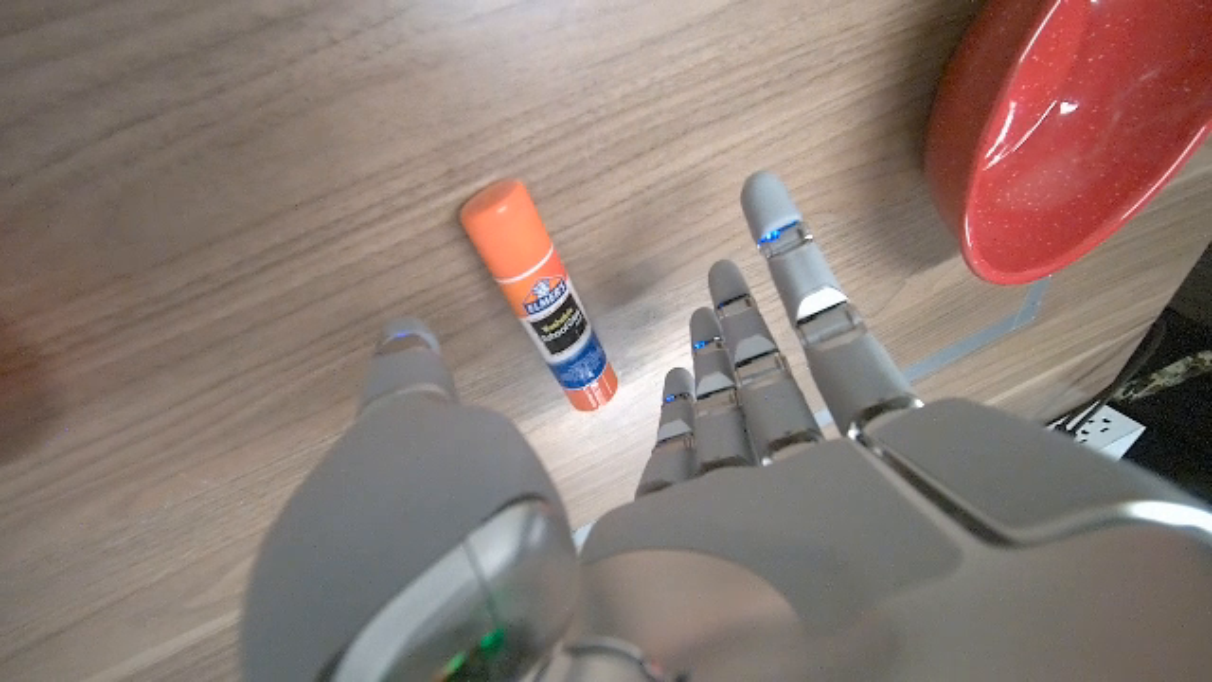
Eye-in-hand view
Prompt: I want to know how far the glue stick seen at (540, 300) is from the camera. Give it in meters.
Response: 0.168m

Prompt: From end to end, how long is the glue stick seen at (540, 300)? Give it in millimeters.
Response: 106mm

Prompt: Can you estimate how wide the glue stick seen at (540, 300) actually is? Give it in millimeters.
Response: 26mm

